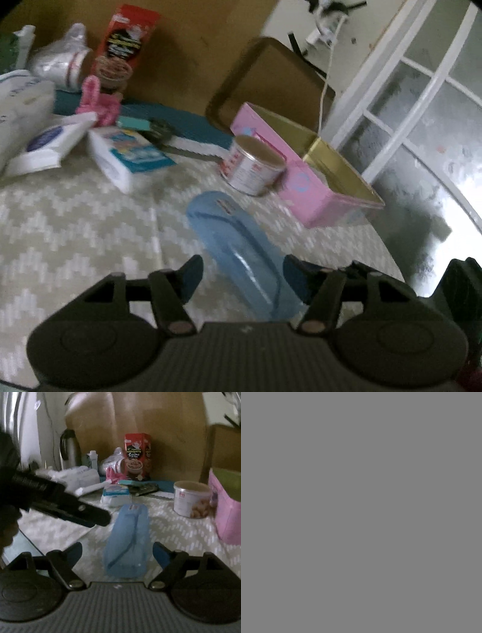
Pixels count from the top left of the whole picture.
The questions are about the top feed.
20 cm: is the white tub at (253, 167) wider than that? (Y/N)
N.

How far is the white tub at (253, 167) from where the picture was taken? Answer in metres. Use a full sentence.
The distance between the lens and the white tub at (253, 167) is 0.289 m.

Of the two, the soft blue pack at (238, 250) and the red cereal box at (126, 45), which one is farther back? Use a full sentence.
When the soft blue pack at (238, 250) and the red cereal box at (126, 45) are compared by camera distance, the farther is the red cereal box.

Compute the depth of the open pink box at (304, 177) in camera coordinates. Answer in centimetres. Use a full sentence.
The range from the camera to the open pink box at (304, 177) is 32.4 cm.

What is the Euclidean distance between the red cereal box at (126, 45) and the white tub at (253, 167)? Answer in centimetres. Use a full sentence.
The distance from the red cereal box at (126, 45) to the white tub at (253, 167) is 31.0 cm.

